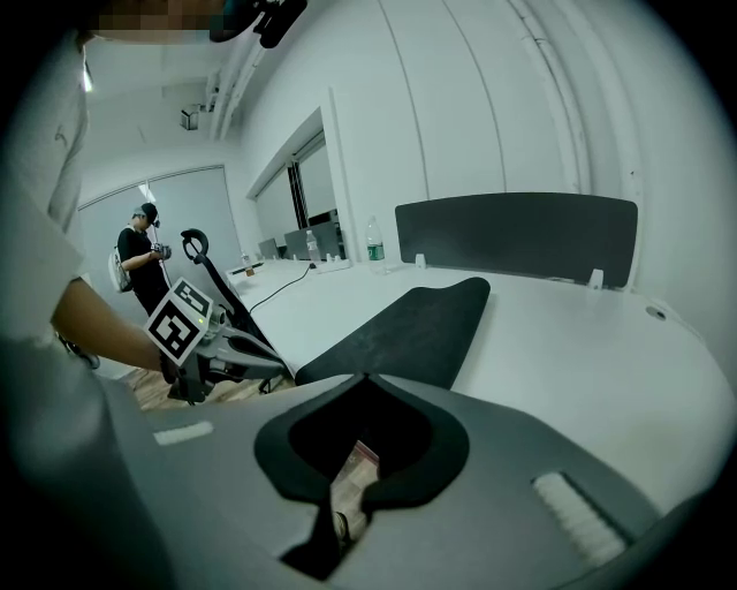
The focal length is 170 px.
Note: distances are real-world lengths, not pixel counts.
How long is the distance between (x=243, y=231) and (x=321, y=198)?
170.4 centimetres

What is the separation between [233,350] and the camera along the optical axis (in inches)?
7.63

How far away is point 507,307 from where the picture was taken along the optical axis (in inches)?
12.81

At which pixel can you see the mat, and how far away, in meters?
(415, 328), 0.298 meters

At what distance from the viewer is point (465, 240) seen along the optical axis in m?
0.517

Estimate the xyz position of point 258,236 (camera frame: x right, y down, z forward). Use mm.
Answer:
(-1704, -836, 2374)

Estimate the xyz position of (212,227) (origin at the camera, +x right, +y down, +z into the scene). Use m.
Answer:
(-2.195, -0.889, 1.882)

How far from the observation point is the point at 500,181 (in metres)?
0.453

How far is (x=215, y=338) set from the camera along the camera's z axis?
0.629 feet

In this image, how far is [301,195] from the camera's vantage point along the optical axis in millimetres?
1467

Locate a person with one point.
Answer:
(142, 257)

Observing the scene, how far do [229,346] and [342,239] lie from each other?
0.919 m

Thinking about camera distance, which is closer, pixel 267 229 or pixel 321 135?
pixel 321 135

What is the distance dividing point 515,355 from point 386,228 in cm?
76.0

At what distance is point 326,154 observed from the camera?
44.20 inches

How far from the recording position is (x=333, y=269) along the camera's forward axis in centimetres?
87.6

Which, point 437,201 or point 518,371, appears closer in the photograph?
point 518,371

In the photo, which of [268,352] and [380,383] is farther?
[268,352]

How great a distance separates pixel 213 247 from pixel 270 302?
2.366 m
